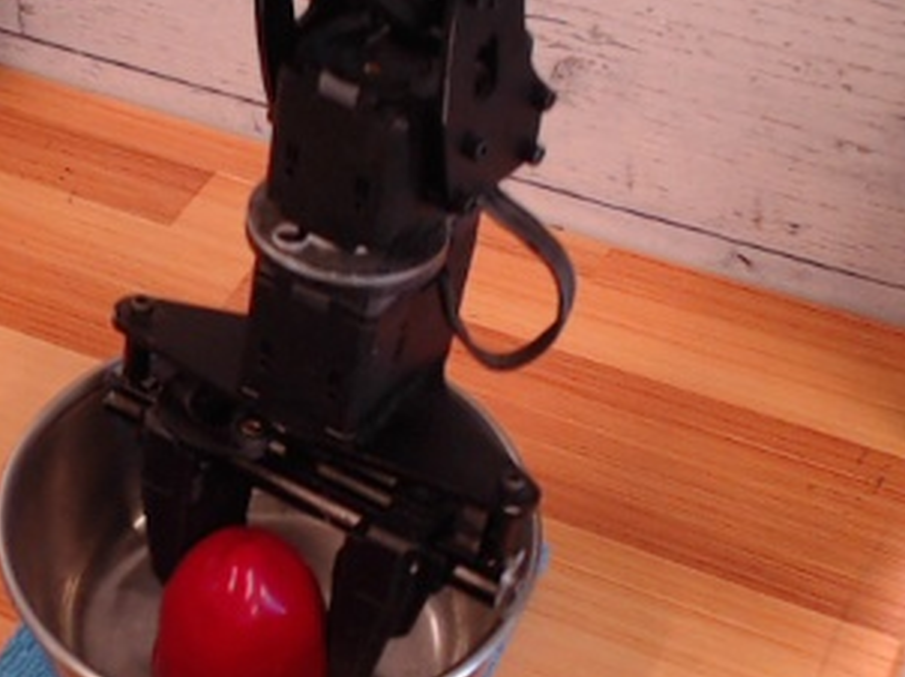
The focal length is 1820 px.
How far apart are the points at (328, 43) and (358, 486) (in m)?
0.100
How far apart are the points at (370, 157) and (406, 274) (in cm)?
2.6
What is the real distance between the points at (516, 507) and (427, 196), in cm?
6.6
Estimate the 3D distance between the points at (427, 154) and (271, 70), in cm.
3.4
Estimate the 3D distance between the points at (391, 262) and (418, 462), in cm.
4.7
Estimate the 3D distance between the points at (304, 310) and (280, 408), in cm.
2.6
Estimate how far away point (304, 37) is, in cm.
33.8
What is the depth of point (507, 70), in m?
0.331
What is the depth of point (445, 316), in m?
0.389
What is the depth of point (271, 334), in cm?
36.9
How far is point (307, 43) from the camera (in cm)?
33.6
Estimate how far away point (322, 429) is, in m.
0.374
